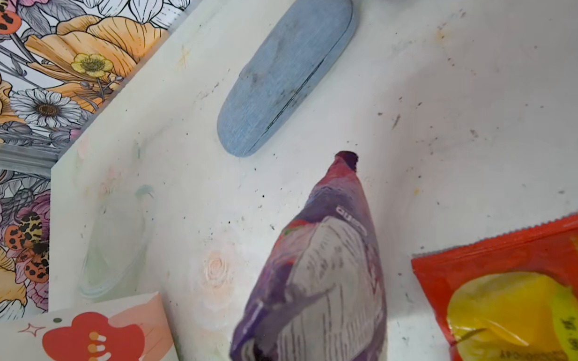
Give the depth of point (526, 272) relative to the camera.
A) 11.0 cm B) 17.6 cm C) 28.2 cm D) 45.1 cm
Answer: B)
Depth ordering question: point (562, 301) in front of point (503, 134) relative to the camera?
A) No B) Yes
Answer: B)
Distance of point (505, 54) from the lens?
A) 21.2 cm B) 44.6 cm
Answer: A)
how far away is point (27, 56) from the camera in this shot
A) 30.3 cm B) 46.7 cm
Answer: B)
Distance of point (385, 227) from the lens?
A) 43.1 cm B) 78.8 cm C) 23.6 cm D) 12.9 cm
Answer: C)
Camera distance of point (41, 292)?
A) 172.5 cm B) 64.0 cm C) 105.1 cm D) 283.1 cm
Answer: B)
